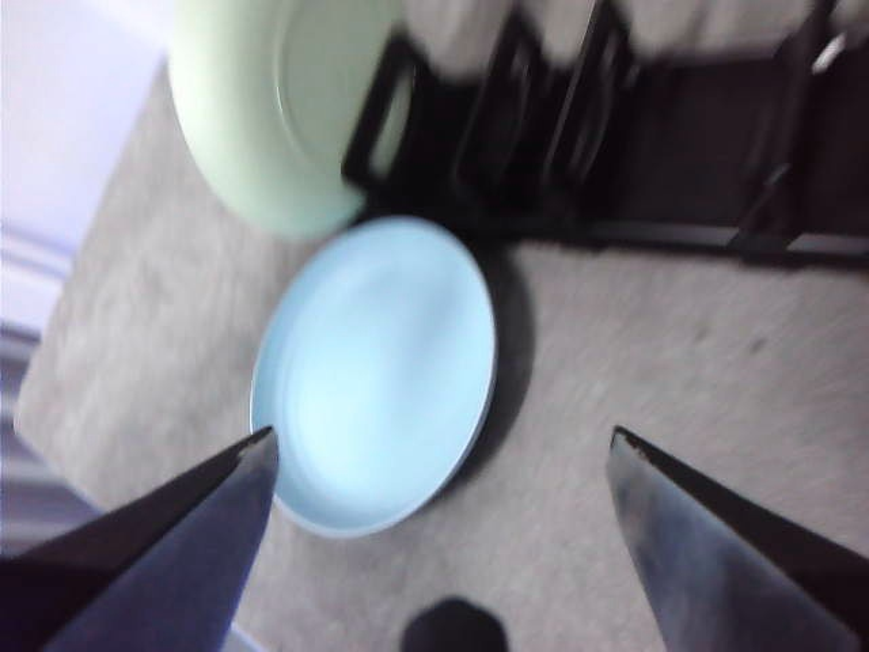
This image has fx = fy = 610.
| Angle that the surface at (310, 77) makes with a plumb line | 16° |
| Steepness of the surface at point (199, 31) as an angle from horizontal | 54° |
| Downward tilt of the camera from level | 49° |
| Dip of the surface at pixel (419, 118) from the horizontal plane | 72° |
